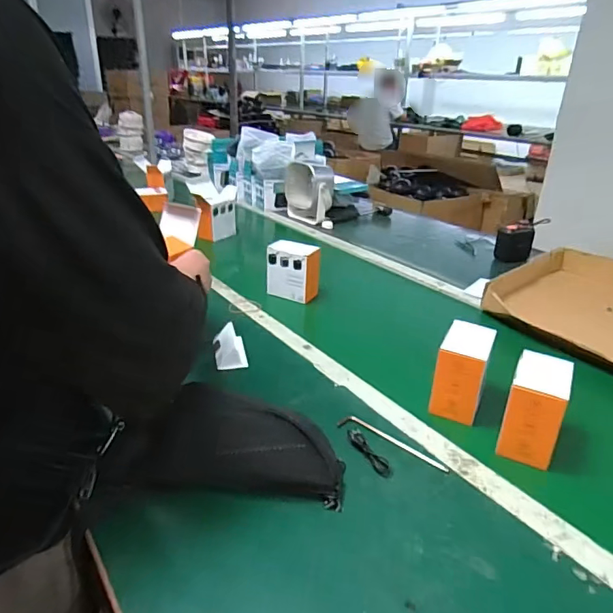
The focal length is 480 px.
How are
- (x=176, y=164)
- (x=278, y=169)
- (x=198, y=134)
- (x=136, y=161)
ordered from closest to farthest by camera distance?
(x=278, y=169), (x=136, y=161), (x=198, y=134), (x=176, y=164)

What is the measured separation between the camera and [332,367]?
0.79m

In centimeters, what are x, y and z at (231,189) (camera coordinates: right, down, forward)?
(-22.6, -35.6, 145.4)

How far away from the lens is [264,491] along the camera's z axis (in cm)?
55.1

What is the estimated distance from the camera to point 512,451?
0.62 m

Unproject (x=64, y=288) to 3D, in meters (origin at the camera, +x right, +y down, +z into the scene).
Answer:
(-0.237, -0.018, 0.469)

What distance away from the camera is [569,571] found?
1.592 ft

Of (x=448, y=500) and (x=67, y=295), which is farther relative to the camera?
(x=448, y=500)

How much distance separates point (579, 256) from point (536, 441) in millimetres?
745

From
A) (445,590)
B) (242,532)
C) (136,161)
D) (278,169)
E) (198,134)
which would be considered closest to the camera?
(445,590)

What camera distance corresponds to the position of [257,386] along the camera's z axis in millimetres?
763

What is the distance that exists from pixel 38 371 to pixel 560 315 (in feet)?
3.18

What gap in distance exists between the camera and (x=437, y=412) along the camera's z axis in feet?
2.28

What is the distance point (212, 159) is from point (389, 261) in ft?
3.42

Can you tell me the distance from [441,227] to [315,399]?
1034 mm

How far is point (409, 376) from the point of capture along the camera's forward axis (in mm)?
1049

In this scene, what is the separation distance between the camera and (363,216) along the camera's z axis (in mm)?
1694

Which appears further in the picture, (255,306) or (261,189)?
(261,189)

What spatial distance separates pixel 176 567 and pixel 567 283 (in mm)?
1007

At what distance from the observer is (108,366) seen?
537 mm

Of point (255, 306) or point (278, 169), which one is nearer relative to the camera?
point (255, 306)

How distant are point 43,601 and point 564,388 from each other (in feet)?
2.37

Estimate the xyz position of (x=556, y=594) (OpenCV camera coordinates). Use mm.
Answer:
(241, 278, 462)
